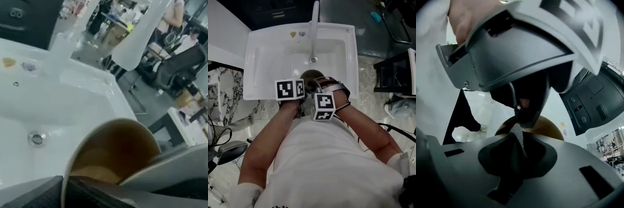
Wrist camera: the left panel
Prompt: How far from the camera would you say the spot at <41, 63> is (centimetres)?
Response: 34.4 cm

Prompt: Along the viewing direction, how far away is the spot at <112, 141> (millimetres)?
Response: 135 mm

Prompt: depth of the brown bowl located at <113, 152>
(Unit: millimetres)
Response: 138 mm

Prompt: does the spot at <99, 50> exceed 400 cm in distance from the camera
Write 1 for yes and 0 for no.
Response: 0

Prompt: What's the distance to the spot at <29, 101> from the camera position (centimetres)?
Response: 33.4 cm

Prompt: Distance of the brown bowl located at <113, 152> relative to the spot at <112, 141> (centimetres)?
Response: 1.4 cm

